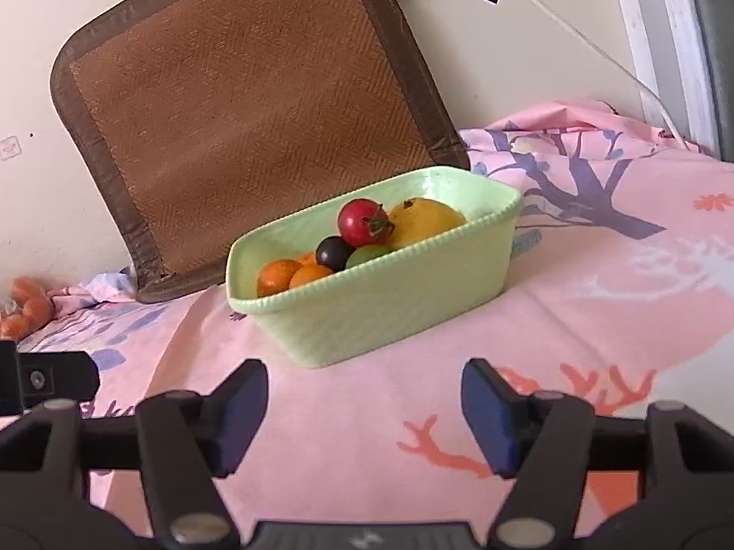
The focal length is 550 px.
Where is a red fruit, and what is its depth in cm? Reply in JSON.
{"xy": [364, 224], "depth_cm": 29.0}
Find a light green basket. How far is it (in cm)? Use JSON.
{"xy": [364, 307], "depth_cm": 28.0}
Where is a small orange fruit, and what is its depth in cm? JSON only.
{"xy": [273, 274], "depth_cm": 32.5}
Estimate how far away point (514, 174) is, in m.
0.491
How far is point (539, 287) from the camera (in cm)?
30.2
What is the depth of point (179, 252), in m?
0.600
